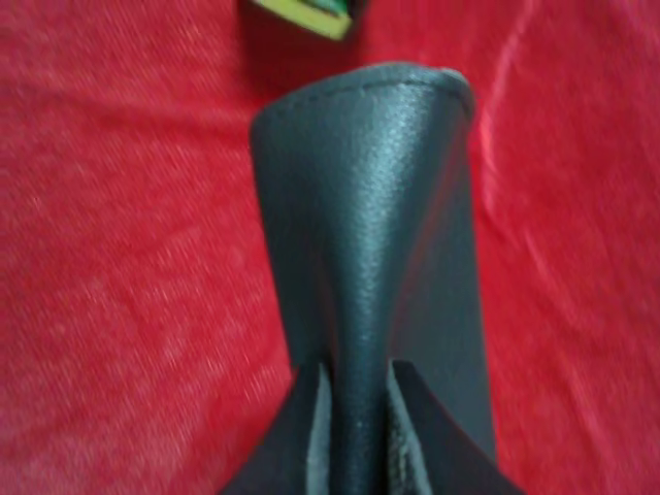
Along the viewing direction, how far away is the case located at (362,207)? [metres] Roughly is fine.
0.11 m
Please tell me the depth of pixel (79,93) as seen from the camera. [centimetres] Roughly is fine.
31 cm
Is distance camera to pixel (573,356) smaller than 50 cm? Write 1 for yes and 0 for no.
1
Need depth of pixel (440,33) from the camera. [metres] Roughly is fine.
0.35 m
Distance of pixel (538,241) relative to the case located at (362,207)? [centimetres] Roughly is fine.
28 cm
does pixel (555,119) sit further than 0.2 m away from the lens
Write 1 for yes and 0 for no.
1
